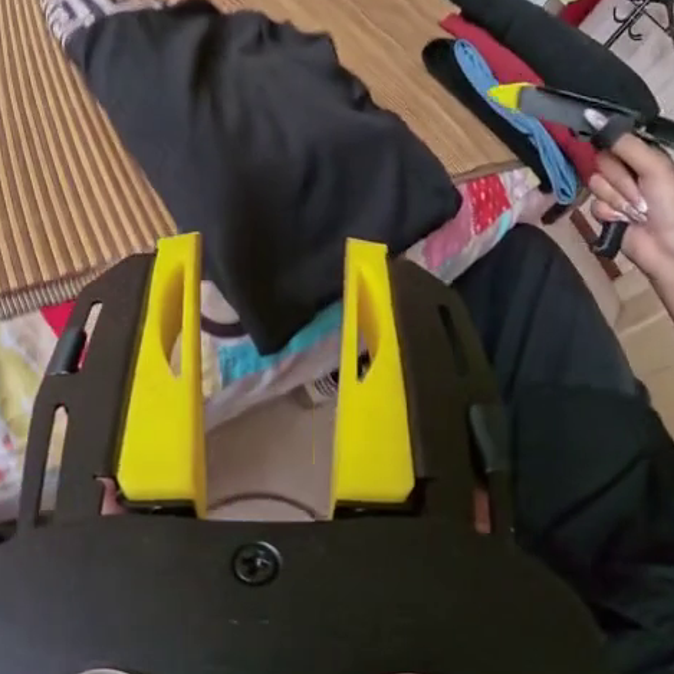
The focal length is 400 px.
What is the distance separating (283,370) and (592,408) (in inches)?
15.69

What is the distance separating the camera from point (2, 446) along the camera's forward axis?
7.65 inches

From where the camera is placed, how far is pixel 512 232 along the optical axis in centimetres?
67.0

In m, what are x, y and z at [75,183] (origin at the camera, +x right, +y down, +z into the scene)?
(-0.195, -0.109, 0.246)

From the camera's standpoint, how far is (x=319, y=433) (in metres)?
1.20

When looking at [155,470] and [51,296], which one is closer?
[155,470]

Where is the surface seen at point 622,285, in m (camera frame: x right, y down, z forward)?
(2.129, -0.270, 2.639)

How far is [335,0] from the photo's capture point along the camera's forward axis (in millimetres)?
701

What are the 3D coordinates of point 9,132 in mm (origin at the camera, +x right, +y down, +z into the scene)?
(-258, -151, 223)

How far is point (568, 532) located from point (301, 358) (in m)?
0.35

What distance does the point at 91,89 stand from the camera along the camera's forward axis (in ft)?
0.84

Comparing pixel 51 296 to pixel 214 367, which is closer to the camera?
pixel 51 296

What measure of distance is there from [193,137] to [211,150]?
0.02m

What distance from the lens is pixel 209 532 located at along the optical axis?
0.180 feet

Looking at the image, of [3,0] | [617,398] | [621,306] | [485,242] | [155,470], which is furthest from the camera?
[621,306]

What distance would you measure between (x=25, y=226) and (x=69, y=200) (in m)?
0.04

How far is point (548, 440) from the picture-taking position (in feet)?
1.56

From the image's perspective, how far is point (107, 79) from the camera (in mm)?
243

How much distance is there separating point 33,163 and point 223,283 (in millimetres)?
177

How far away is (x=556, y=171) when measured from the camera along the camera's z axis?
0.73 meters

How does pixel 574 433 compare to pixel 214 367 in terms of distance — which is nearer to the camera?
pixel 214 367

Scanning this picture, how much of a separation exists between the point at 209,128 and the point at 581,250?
3.05 m

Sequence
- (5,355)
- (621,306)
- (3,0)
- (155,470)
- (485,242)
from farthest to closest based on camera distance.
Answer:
1. (621,306)
2. (485,242)
3. (3,0)
4. (5,355)
5. (155,470)
